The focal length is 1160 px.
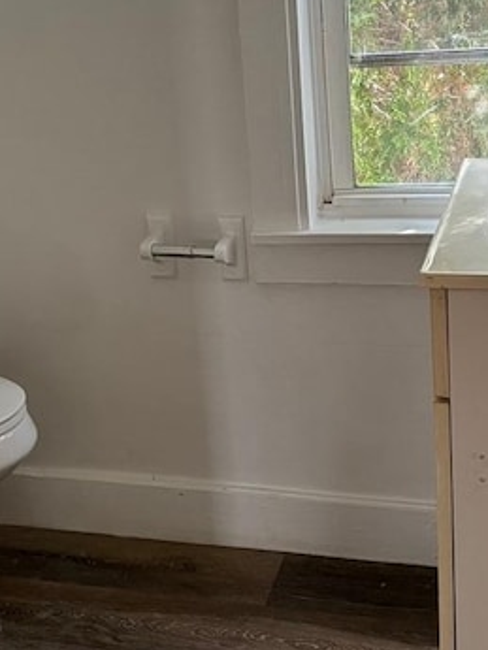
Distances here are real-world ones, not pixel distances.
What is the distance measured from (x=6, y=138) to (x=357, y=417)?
0.90m

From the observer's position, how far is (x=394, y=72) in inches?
86.8

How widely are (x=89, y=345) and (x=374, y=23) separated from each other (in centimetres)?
89

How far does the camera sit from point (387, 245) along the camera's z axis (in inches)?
85.7

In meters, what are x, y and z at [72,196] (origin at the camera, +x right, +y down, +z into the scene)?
(-0.35, -0.26, 2.34)

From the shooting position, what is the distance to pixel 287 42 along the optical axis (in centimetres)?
209

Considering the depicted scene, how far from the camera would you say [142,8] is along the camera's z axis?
7.07 feet

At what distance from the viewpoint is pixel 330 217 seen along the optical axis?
2.29 meters

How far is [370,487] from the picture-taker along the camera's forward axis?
2374 mm

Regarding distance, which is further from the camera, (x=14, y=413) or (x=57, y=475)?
(x=57, y=475)

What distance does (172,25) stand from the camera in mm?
2156

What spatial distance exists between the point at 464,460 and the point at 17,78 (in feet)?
3.99

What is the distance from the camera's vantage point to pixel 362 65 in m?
2.22

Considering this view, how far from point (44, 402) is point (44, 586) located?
384 millimetres

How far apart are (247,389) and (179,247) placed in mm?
325

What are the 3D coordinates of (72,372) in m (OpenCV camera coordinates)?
(-0.37, 0.10, 2.48)

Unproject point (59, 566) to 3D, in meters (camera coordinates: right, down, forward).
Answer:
(-0.39, 0.50, 2.47)

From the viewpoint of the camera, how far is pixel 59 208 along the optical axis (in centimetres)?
235

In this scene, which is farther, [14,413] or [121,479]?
[121,479]

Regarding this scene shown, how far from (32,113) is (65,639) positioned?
3.33 ft
